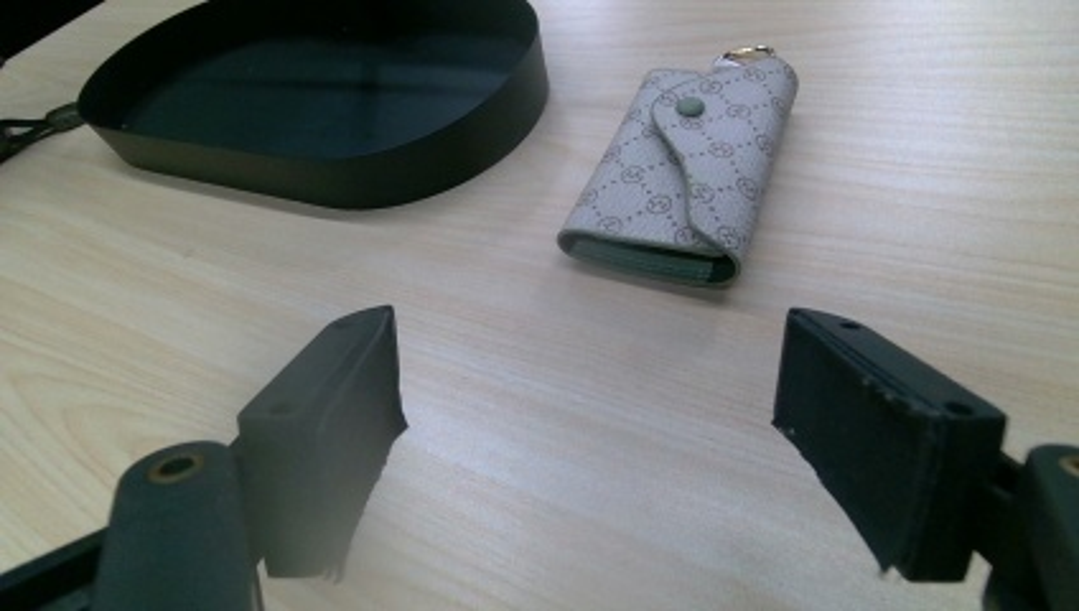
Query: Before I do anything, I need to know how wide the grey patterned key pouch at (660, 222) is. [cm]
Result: Around 6.0 cm.
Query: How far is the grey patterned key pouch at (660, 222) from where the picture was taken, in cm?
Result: Around 18.5 cm.
